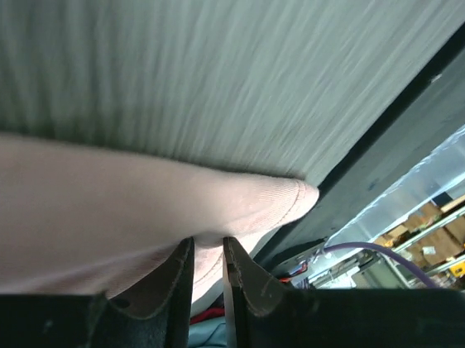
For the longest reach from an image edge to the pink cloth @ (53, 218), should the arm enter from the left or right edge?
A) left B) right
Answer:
B
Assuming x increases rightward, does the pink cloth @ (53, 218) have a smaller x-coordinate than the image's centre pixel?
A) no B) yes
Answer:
B
